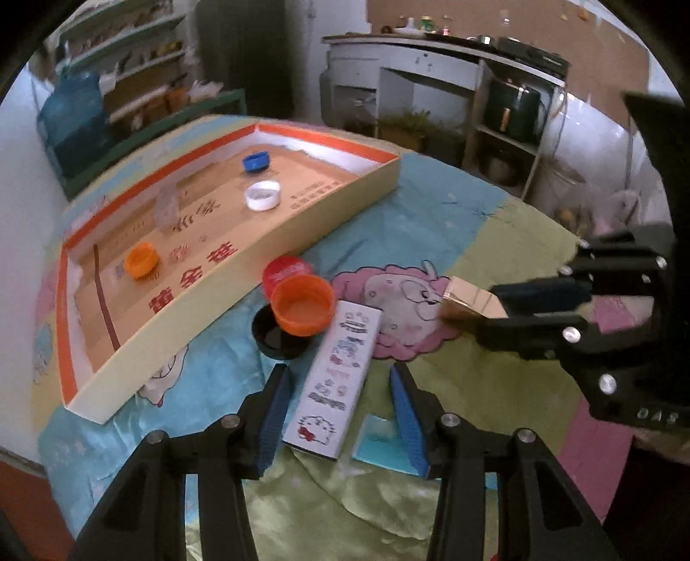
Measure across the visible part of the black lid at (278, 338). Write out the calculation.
True size ≈ 3.0 cm
Edges: (253, 319), (300, 356)
Size in pixels = √((300 - 253)² + (356 - 319)²) = 60 px
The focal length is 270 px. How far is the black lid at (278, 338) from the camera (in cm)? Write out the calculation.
Distance = focal length · true size / size in pixels = 270 · 3.0 / 60 = 13.5 cm
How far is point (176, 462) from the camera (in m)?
0.061
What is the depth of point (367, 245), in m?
0.177
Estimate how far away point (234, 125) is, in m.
0.411
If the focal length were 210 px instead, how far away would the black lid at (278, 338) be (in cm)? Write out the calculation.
Distance = focal length · true size / size in pixels = 210 · 3.0 / 60 = 10.5 cm
